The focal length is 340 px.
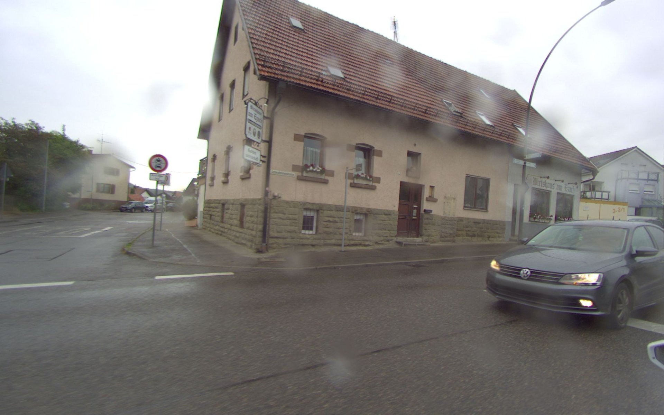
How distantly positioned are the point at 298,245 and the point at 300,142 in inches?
133

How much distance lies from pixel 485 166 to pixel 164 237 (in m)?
14.7

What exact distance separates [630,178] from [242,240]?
5293 centimetres

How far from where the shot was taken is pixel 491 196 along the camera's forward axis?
16.9m

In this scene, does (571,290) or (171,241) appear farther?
(171,241)

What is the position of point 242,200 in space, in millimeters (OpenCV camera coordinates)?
(-3263, -330, 12084)

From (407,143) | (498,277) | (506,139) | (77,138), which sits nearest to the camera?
(498,277)

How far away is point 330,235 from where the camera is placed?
12.2 m

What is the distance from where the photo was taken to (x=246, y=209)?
1173cm

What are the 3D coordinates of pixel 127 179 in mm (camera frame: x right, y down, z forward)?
(-32490, -4575, 53445)

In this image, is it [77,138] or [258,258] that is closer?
[258,258]

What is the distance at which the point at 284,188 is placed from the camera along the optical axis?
1128 cm

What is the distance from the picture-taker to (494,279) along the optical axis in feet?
16.7

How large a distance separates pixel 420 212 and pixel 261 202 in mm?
7031

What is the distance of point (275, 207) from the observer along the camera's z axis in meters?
11.1

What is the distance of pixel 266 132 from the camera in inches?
430

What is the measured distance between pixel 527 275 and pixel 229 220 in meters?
11.1

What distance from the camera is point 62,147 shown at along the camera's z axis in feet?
106

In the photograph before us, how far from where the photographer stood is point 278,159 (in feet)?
36.8

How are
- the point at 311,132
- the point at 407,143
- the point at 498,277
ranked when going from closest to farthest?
the point at 498,277
the point at 311,132
the point at 407,143

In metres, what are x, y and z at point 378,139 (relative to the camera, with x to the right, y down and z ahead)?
(1.69, -2.64, 13.24)

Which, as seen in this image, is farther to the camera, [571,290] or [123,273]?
[123,273]

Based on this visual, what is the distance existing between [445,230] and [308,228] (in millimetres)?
6713
